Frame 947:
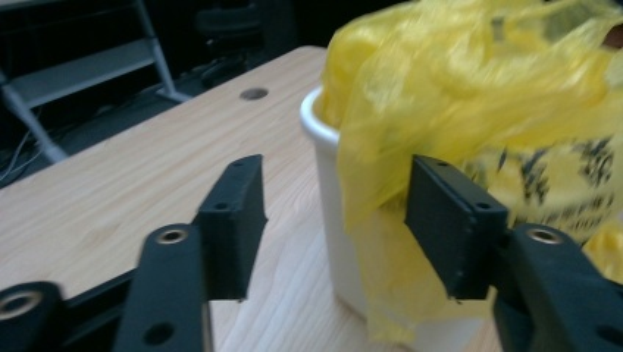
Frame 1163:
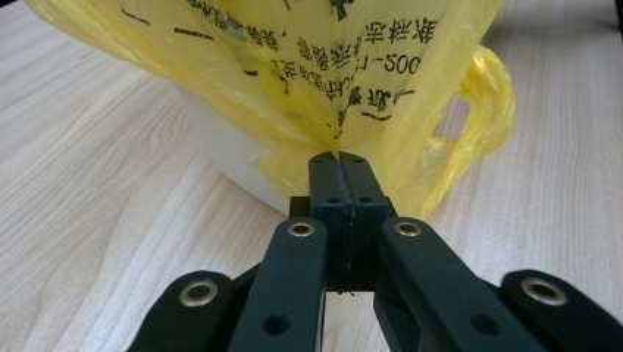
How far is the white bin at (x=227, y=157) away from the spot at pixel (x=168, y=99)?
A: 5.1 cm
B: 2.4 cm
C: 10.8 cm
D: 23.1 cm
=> C
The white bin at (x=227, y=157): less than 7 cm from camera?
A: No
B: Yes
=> A
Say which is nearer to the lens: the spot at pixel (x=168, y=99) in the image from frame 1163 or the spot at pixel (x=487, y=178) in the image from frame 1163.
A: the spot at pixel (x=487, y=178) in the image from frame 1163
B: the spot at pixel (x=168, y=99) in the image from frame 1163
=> A
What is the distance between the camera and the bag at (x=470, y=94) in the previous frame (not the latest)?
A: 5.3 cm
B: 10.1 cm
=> B
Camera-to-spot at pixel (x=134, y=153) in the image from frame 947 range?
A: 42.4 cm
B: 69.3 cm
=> A
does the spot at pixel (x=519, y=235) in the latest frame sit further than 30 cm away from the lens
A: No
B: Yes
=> A
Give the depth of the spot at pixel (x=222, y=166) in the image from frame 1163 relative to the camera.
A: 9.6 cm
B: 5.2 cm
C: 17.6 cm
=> C
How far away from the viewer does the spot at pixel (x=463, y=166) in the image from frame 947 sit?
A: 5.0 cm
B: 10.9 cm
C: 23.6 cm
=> B
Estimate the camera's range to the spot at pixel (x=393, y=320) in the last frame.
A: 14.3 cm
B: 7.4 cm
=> B
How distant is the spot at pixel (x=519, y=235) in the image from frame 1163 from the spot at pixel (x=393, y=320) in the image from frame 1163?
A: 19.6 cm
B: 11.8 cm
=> B
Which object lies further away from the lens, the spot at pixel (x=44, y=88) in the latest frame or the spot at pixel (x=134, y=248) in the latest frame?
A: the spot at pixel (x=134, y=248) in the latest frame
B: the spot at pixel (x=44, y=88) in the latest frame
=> B
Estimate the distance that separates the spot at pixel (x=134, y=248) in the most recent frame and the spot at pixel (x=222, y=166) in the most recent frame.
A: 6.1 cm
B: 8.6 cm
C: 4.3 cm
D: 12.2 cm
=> A
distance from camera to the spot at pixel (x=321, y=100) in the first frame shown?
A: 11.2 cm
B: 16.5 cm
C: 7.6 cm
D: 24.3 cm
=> B
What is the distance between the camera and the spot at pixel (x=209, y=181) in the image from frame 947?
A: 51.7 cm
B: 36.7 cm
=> B
